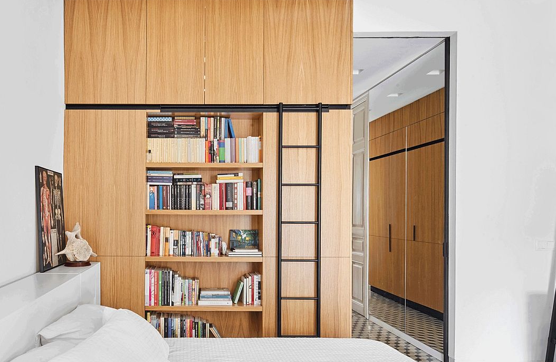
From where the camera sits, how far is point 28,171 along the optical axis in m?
2.91

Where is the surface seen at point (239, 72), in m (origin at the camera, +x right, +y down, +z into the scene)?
(-0.29, -0.83, 3.65)

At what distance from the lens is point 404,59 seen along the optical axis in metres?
5.01

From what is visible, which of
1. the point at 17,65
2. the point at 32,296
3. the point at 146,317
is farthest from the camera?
the point at 146,317

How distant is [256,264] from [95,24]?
222 cm

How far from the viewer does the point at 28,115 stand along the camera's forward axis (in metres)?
2.89

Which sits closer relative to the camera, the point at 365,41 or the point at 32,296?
the point at 32,296

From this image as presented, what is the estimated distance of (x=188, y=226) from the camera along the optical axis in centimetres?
386

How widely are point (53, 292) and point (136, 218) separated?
1.30 m

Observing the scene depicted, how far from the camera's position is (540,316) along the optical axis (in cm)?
387

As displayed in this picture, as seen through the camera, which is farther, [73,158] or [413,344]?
[413,344]

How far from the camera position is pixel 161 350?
2.05 metres

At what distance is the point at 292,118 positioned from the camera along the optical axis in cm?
365

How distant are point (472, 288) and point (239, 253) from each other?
1.88 meters

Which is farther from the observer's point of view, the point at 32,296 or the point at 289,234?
the point at 289,234

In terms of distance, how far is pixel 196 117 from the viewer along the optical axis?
3.78 meters

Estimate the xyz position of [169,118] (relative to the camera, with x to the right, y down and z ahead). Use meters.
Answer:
(-0.86, -0.49, 3.75)

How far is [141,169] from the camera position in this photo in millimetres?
3578

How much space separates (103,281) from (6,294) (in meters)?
1.36

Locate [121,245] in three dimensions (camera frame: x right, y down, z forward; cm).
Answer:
(-117, 48, 356)

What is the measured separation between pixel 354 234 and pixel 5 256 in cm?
447

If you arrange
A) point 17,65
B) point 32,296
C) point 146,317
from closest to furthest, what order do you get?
point 32,296, point 17,65, point 146,317

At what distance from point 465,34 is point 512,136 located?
2.99 feet
